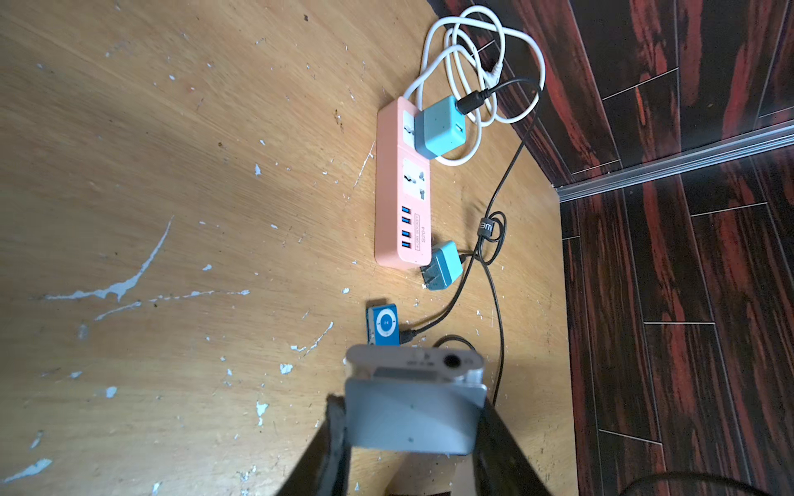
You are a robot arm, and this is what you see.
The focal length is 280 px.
**Question:** How wide does the teal adapter near (439, 128) measure (m)? Digits only.
**Answer:** 0.051

**Question:** If you measured straight from the teal adapter near (439, 128) to the pink power strip near (403, 250) with a ruler, what would you get (m)? Digits only.
**Answer:** 0.115

**Question:** Compute the depth of the pink power strip in camera coordinates. [m] Digits only.
**Answer:** 0.252

